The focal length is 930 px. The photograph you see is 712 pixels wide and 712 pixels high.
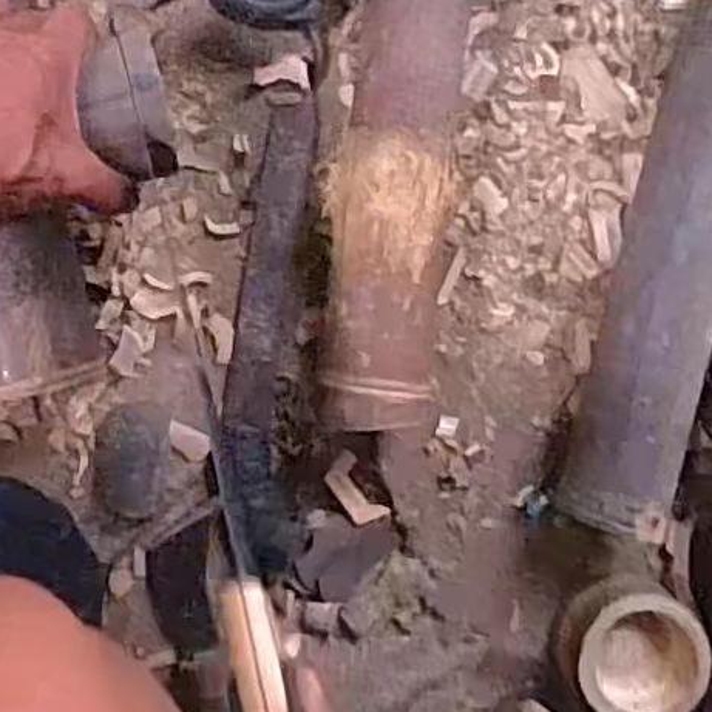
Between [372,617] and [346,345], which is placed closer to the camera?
[346,345]

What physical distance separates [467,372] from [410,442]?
60mm

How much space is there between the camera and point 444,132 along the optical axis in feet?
1.83

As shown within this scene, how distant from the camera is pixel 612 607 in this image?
2.071 ft

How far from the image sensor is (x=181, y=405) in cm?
59.3

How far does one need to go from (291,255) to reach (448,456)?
171 millimetres

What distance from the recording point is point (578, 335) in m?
0.65

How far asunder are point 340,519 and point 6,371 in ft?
0.78

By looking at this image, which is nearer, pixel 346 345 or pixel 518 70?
pixel 346 345

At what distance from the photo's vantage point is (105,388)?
58.5cm

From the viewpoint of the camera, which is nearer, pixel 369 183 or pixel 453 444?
pixel 369 183

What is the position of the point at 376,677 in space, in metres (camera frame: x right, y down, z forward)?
(0.011, 0.208, 0.636)

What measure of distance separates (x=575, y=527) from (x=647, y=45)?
0.33m

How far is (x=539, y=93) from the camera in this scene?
63.0 centimetres

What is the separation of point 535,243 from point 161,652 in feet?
1.19

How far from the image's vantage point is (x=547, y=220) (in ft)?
2.11

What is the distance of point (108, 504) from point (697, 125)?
0.43 metres

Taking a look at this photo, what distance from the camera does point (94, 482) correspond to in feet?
1.94

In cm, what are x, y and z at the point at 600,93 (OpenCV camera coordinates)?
(16.4, -18.0, 63.3)

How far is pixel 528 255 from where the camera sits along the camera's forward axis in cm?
64.1

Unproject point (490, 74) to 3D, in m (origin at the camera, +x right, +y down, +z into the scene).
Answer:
(0.090, -0.191, 0.623)
